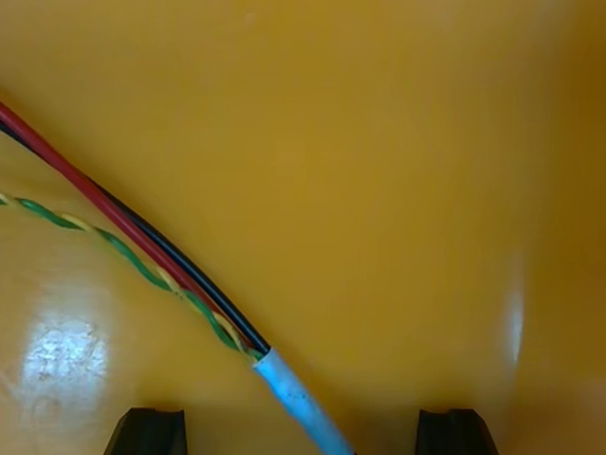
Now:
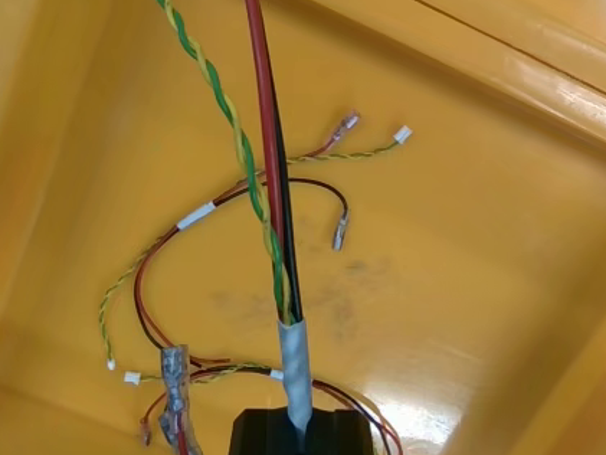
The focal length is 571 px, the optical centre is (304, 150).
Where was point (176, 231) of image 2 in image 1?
out of view
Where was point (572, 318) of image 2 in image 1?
[602, 187]
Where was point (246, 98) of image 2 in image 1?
out of view
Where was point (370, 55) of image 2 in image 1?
out of view
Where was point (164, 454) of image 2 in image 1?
out of view
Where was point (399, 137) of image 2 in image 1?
out of view
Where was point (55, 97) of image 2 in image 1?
out of view
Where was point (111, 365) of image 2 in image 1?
out of view
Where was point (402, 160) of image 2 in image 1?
out of view
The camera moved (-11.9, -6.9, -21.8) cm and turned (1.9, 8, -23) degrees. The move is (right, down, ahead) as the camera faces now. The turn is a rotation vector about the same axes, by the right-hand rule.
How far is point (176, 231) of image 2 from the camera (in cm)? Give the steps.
Same point in image 1: out of view, so can't triangulate
Estimated depth ≈ 29.2 cm
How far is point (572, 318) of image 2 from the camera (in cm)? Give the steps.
Same point in image 1: (602, 187)
Lens distortion: small
With the camera's turn undone = (602, 187) rotated by (-1.9, -8, 23) degrees = (471, 296)
Disparity in x = 471 - 572 = -101 px
Pixels from centre = 471 - 304 = 167 px
Depth = (focal length × move right - pixels from centre × move ahead) / disparity = (571 × (-11.9) - 167 × (-21.8)) / (-101) = (-6794.9 - (-3640.6)) / (-101) = -3154.3 / (-101) = 31.2 cm
